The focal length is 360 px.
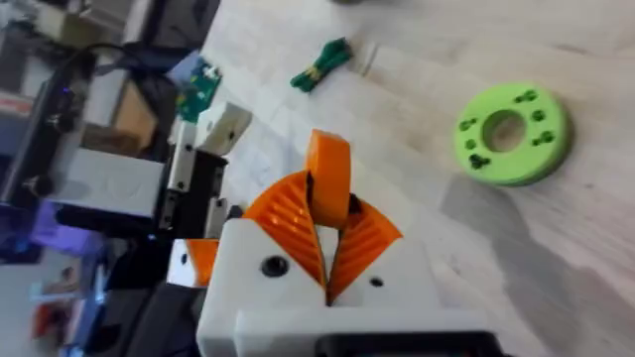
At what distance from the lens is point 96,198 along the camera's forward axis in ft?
1.130

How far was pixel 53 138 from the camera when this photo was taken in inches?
12.95

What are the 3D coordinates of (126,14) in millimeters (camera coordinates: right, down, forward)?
(-1223, -995, 2266)

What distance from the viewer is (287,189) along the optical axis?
0.179 meters

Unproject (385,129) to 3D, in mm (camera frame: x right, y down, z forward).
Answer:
(73, -51, 420)

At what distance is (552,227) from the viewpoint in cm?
27.8

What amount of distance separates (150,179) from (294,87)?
253mm

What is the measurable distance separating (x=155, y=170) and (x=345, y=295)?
300 mm

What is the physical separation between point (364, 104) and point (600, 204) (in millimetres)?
266

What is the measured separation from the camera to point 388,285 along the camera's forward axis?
14.0cm

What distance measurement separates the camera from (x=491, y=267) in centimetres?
30.4

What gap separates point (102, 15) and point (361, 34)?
2.348 metres

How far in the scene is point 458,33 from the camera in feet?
1.227

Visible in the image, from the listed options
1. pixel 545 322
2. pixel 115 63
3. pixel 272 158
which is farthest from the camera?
pixel 115 63

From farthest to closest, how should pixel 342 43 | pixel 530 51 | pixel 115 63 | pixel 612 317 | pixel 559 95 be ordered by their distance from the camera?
pixel 115 63, pixel 342 43, pixel 530 51, pixel 559 95, pixel 612 317

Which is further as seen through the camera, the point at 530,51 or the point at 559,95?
the point at 530,51

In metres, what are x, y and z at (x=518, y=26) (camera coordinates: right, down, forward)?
(0.179, -0.134, 0.330)

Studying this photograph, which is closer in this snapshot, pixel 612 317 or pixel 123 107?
pixel 612 317

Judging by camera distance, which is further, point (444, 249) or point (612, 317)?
point (444, 249)

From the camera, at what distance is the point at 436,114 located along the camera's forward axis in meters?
0.374

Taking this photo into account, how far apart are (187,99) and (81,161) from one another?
55.7 cm

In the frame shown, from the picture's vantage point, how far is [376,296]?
13.5cm

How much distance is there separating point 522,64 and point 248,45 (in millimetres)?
542
